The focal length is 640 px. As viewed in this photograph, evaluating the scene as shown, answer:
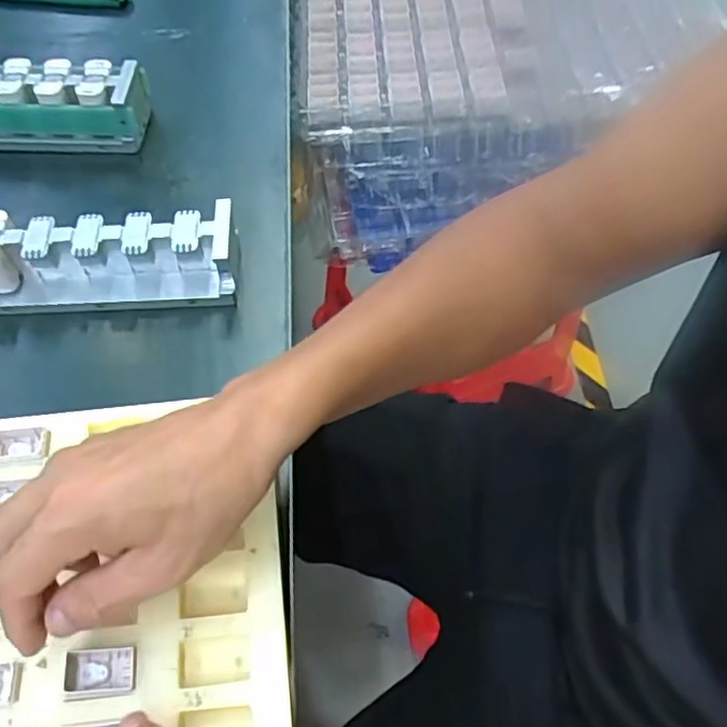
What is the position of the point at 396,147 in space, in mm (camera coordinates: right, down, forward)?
(33, -222, 681)

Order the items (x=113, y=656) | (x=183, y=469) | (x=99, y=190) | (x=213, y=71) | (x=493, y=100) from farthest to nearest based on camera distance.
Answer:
(x=493, y=100), (x=213, y=71), (x=99, y=190), (x=113, y=656), (x=183, y=469)

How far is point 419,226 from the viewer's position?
73.6 cm

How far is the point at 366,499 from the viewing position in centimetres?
51.2

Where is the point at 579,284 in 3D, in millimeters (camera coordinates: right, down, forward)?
(111, -40, 343)

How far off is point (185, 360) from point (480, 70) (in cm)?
48.0

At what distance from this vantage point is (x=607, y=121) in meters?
0.680

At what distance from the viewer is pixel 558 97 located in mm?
699

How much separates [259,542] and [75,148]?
382mm

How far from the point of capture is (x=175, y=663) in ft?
0.966

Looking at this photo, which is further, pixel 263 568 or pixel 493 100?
pixel 493 100

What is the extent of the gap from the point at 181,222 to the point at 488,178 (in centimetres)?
39.5

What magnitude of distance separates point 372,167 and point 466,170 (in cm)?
10.1

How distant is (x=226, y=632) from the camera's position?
11.94 inches

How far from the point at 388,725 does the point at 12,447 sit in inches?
13.68

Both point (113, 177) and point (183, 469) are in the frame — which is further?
point (113, 177)

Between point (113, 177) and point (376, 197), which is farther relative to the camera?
point (376, 197)

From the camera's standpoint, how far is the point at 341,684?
3.033 ft

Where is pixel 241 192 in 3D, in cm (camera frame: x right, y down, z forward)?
(-9.6, -13.3, 50.3)

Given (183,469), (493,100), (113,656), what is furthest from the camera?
(493,100)

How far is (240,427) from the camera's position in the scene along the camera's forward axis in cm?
27.2

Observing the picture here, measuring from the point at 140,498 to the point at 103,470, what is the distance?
0.073 ft

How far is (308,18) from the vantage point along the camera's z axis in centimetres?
77.7
